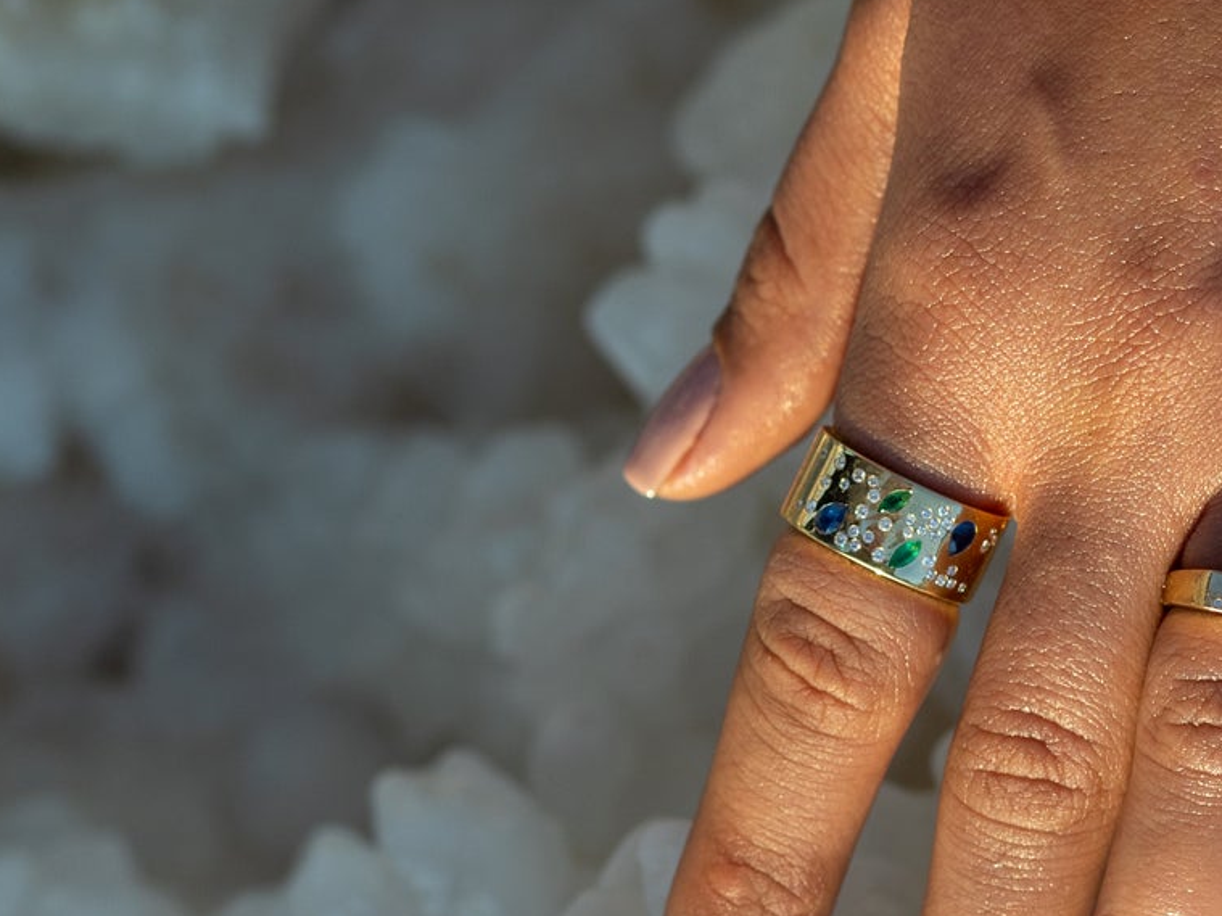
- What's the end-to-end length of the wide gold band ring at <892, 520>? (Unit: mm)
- approx. 23mm
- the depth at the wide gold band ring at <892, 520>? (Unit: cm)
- approx. 46.0cm
